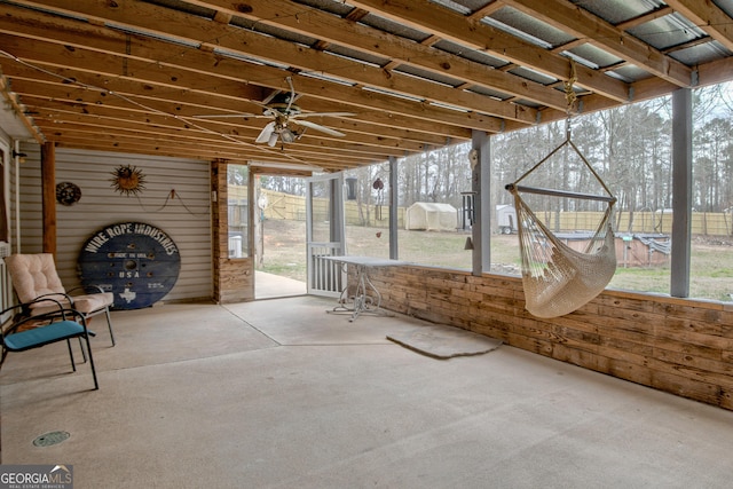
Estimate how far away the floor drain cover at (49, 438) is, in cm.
225.6
